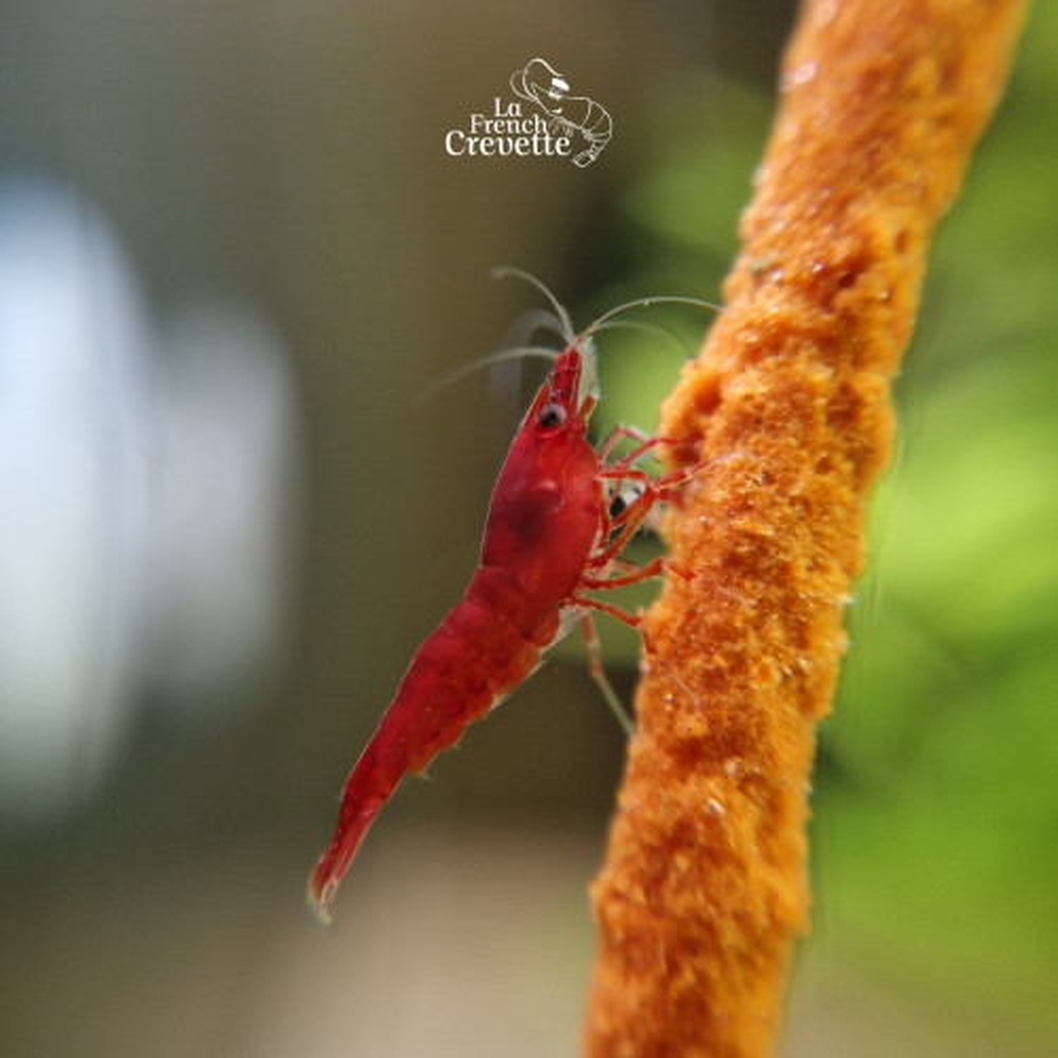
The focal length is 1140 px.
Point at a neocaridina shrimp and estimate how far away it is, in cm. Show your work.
Pixel: (513, 587)
Endpoints: (322, 917), (690, 301)
Span in pixels = sqrt((690 - 322)**2 + (917 - 301)**2) = 718 px
Physical span ~ 2.6 cm
Depth = focal length * physical span / span in pixels = 1140 * 2.6 / 718 = 4.1 cm
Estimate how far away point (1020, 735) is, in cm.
3.7
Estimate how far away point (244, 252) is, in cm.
4.5
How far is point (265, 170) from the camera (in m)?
0.045
